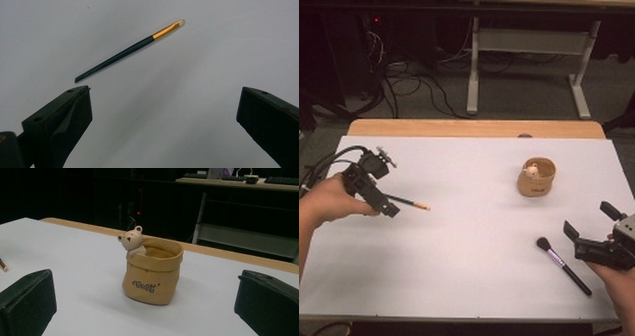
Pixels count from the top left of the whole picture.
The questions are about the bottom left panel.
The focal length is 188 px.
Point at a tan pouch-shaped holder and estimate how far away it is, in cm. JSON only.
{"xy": [153, 273], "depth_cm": 24.0}
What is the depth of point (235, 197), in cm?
142.1
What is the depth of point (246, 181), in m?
1.073
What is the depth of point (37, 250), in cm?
42.7
